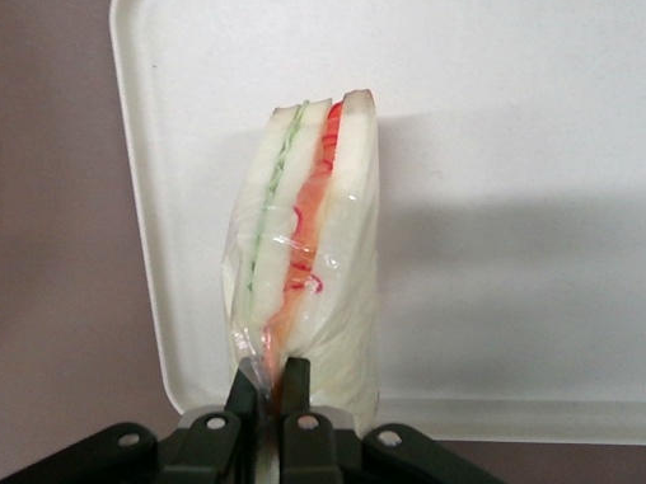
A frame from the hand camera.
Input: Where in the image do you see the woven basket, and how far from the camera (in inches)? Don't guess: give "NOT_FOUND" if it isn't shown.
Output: NOT_FOUND
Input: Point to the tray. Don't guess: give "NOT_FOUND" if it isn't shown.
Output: x=565, y=120
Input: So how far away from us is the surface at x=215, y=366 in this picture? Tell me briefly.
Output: The camera sees the surface at x=215, y=366 at a depth of 11.8 in.
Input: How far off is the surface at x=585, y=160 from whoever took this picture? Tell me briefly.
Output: The distance from the camera to the surface at x=585, y=160 is 9.5 in.
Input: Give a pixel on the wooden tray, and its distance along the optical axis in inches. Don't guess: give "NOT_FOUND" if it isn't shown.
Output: NOT_FOUND
